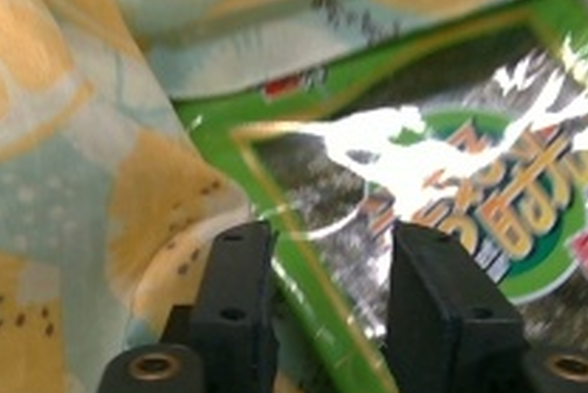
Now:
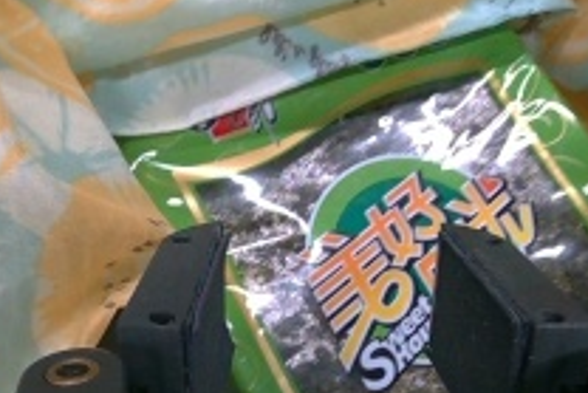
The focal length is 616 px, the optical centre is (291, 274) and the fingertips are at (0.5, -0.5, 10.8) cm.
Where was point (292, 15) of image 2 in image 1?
out of view
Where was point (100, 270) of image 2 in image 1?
[167, 210]
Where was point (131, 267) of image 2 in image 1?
[196, 208]
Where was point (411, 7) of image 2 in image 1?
out of view
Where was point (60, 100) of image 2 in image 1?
[116, 57]
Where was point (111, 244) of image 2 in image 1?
[178, 184]
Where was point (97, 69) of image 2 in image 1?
[151, 33]
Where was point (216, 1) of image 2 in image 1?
out of view
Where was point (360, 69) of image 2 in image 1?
[411, 34]
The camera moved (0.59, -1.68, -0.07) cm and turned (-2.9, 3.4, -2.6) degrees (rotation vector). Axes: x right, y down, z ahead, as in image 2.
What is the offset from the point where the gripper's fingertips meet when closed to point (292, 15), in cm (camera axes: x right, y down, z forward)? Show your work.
Same point in image 1: out of view, so can't triangulate
Estimated depth ≈ 13.1 cm
Right of the camera = (x - centre x) * depth / focal length = (292 - 291) * 13.1 / 616 = 0.0 cm
Down from the camera = (y - centre y) * depth / focal length = (15 - 274) * 13.1 / 616 = -5.5 cm
Offset = (right, down, depth) - fingertips = (0.0, -5.5, 13.1) - (0.5, -0.5, 10.8) = (-0.5, -5.0, 2.3) cm
If I closed now, would that point be between the fingertips? no
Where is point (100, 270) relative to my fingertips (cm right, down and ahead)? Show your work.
Same point in image 1: (167, 210)
Lens distortion: small
Corrected for the turn = (167, 210) rotated by (2.9, -3.4, 2.6) degrees = (131, 171)
Shift in y = 171 - 270 = -99 px
Pixels from centre = 171 - 274 = -103 px
Depth = (focal length * move down - pixels from centre * move ahead) / shift = (616 * (-1.68) - (-103) * (-0.07)) / (-99) = (-1034.88 - 7.21) / (-99) = -1042.09 / (-99) = 10.5 cm
Right of the camera = (x - centre x) * depth / focal length = (100 - 291) * 10.5 / 616 = -3.3 cm
Down from the camera = (y - centre y) * depth / focal length = (270 - 274) * 10.5 / 616 = -0.1 cm
Offset = (right, down, depth) - fingertips = (-3.3, -0.1, 10.5) - (0.5, -0.5, 10.8) = (-3.8, 0.4, -0.3) cm
If I closed now, would that point be between the fingertips? maybe
